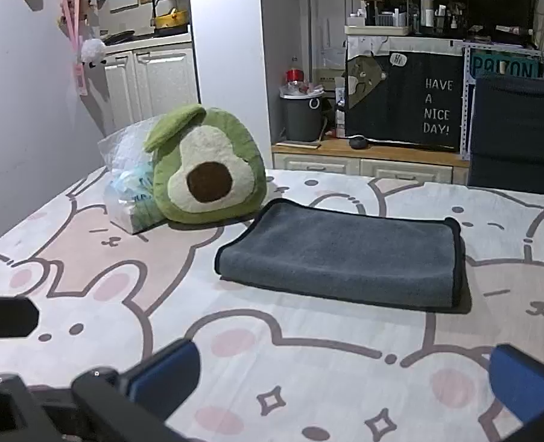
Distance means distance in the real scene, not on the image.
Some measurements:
The Euclidean distance from point (415,160) to point (204,291) measures 193 centimetres.
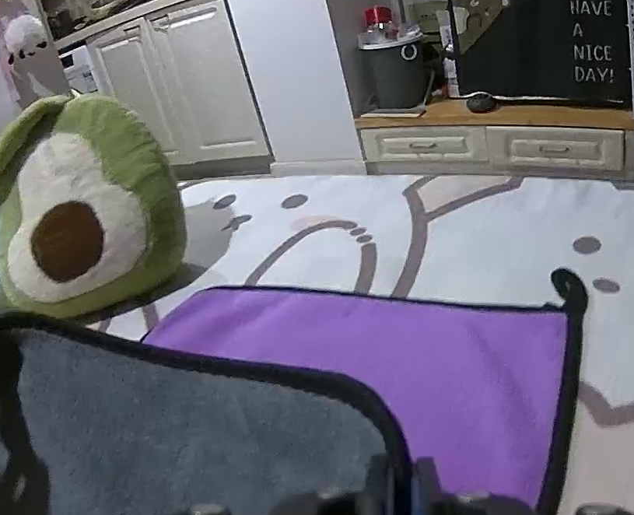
The Euclidean distance from point (215,328) to point (518,142) measures 180 centimetres.
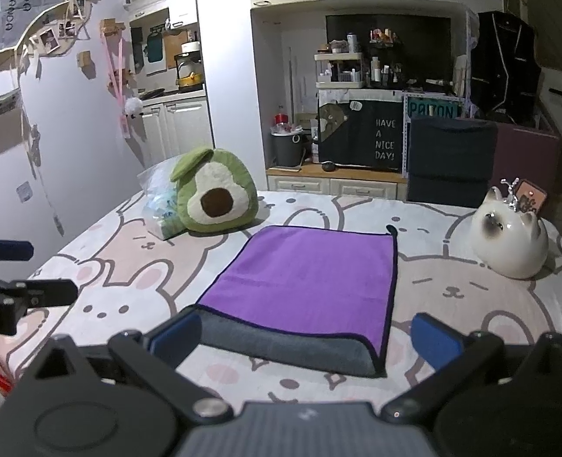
The Euclidean distance from point (386,316) to point (133,205) measures 79 centimetres.
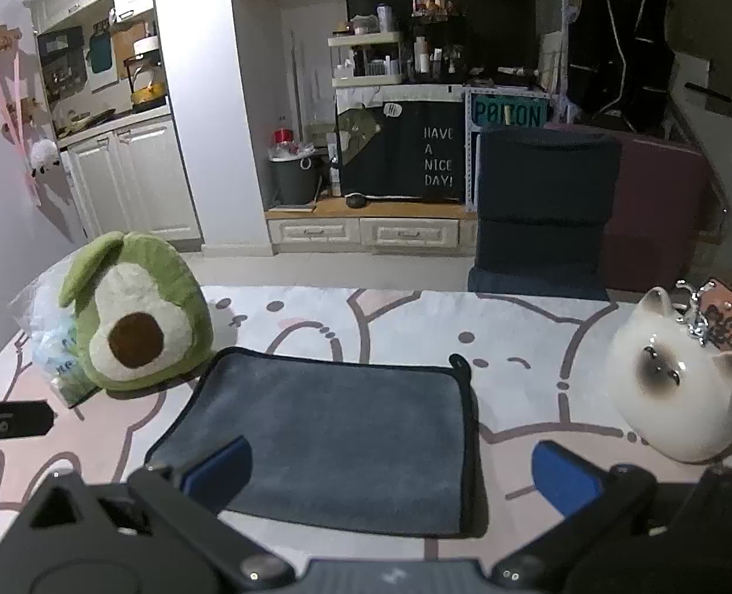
The Euclidean distance from point (452,0) to point (147,207) measures 208 centimetres.
